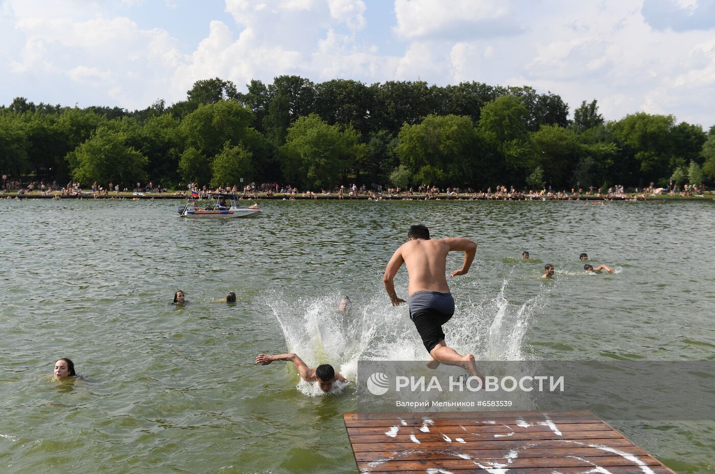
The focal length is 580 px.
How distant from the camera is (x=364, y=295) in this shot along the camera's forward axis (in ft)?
65.7

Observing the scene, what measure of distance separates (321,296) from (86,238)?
22.9m

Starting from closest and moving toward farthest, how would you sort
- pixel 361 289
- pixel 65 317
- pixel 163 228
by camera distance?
pixel 65 317 < pixel 361 289 < pixel 163 228

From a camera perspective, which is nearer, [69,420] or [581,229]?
[69,420]

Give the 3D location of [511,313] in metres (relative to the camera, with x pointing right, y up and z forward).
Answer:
(4.77, -2.35, 17.83)

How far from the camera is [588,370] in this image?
12.6 m

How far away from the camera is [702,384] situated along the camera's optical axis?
11820mm

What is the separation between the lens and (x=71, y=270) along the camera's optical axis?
25.0m

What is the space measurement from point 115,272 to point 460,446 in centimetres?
2054

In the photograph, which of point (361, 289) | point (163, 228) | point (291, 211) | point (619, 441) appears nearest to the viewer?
point (619, 441)

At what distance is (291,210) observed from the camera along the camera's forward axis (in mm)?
61188

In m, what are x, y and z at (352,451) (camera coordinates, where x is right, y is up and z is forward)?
(-0.07, -3.12, 8.39)

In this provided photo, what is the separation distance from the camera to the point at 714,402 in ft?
35.8

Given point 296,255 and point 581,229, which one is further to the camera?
point 581,229

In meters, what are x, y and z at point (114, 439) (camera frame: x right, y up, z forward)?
(-3.96, -3.30, 9.38)

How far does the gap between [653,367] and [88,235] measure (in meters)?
35.1

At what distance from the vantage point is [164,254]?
29984 millimetres

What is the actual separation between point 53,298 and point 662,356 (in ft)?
60.0

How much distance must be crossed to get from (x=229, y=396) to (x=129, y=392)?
2.01m

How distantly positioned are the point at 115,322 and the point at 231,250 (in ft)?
49.3

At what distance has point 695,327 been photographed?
1603 centimetres

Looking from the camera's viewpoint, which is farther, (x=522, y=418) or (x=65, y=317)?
(x=65, y=317)

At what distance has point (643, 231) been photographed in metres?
42.6
